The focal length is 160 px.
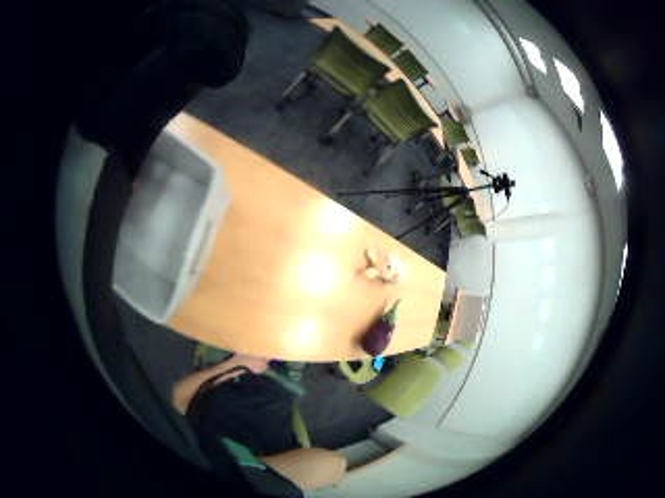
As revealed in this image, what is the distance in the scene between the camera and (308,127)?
114.1 cm

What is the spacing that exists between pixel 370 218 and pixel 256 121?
1258 mm

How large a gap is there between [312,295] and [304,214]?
0.657ft

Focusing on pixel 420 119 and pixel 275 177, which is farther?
pixel 420 119

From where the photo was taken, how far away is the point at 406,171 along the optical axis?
1.681 metres

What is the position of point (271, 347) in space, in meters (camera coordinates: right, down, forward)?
(-0.159, 0.261, 0.311)

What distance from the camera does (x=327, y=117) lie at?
1232 mm

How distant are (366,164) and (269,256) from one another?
137.2 cm

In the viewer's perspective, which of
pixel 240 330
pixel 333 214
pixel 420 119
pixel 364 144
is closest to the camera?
pixel 240 330

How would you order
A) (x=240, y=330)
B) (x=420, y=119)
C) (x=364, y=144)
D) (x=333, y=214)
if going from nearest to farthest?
(x=240, y=330) < (x=333, y=214) < (x=420, y=119) < (x=364, y=144)

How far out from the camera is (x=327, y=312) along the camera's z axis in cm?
38.7

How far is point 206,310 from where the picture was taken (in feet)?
0.809

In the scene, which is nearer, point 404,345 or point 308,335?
point 308,335

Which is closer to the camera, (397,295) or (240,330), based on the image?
(240,330)

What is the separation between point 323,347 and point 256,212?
385 millimetres

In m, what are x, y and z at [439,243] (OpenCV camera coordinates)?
(1.399, 0.059, 1.919)

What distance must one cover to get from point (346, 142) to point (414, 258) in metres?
1.242

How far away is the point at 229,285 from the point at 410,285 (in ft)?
1.888

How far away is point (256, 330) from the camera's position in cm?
30.1

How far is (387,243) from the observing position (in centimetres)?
49.8

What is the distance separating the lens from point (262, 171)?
0.323 metres

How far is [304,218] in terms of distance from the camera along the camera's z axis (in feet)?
1.220

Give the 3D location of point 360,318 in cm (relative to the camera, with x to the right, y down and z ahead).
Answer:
(6.9, 23.6, 43.5)
